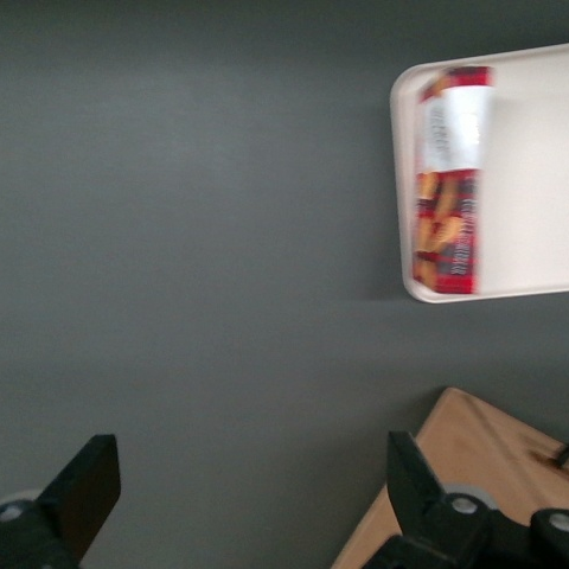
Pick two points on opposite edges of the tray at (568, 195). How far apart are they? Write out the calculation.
Actual size ≈ 26.7 cm
Opposite edges: (521, 51), (543, 292)
Size in pixels = sqrt((543 - 521)^2 + (292 - 51)^2) = 242 px
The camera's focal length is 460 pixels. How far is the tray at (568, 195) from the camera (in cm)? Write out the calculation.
Distance = focal length * actual size / size in pixels = 460 * 26.7 / 242 = 50.8 cm
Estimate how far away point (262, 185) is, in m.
0.544
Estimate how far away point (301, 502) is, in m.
0.622
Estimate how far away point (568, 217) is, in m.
0.516
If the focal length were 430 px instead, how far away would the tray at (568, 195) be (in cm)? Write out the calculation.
Distance = focal length * actual size / size in pixels = 430 * 26.7 / 242 = 47.4 cm
